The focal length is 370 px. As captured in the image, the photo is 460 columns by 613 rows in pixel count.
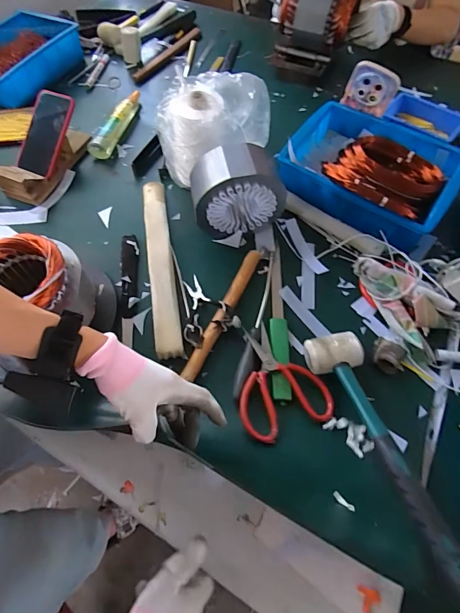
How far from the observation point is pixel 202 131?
56.5 centimetres

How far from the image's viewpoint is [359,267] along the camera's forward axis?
582mm

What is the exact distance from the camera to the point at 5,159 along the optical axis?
713 mm

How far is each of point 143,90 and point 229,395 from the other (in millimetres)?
754

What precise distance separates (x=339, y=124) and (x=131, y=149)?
42.4cm

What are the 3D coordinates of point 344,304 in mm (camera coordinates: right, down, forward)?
(180, -9, 596)

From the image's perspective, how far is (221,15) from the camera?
0.94m

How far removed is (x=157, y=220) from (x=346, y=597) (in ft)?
1.79

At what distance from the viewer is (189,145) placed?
0.59 meters

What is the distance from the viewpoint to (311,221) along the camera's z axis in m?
0.65

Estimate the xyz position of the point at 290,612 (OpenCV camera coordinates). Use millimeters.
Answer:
(61, 313, 438)

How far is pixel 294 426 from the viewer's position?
506 mm

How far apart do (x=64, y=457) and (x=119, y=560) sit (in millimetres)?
740

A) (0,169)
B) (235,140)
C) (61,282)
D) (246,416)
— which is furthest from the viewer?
(0,169)

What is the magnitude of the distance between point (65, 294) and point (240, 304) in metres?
0.26

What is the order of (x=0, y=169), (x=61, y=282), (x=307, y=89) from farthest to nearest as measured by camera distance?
(x=307, y=89)
(x=0, y=169)
(x=61, y=282)

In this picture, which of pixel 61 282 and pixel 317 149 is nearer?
pixel 61 282

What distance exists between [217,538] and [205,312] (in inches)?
11.21

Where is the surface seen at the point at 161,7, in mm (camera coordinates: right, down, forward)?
(-195, -856, 931)

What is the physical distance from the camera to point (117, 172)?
70.8cm

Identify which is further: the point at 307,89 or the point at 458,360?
the point at 307,89

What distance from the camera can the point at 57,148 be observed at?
25.50 inches

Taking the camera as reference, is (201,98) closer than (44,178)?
Yes
